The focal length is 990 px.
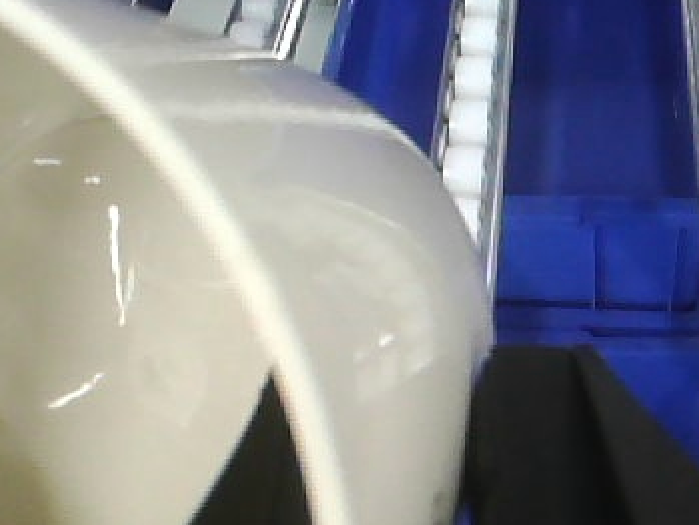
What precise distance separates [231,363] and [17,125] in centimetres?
5.1

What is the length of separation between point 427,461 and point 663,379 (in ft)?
2.71

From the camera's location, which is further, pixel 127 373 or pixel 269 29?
pixel 269 29

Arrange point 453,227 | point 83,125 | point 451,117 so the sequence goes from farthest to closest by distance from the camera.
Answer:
point 451,117, point 83,125, point 453,227

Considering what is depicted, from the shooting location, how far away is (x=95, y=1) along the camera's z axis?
0.09m

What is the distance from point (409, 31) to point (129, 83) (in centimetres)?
102.3

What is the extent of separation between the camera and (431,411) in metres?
0.09

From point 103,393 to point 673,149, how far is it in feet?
2.75

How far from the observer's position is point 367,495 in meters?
0.08

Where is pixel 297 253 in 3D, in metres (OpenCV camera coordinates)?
(-0.004, -0.001, 0.080)

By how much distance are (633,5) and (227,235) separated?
105.0cm

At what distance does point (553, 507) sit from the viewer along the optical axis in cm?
8.9

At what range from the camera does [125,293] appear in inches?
6.70

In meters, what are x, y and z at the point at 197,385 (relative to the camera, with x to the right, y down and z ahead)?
(-0.024, 0.020, 0.168)

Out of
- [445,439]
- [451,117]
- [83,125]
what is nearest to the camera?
[445,439]

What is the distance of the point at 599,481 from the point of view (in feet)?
0.30

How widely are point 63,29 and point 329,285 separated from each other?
0.03 metres

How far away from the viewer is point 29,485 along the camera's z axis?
0.17 meters

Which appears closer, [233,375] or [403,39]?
[233,375]

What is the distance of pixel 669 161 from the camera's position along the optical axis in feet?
3.01

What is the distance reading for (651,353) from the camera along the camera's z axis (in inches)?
33.23

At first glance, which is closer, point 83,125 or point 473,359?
point 473,359

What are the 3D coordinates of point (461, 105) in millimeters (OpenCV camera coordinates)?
(64, -89, 558)
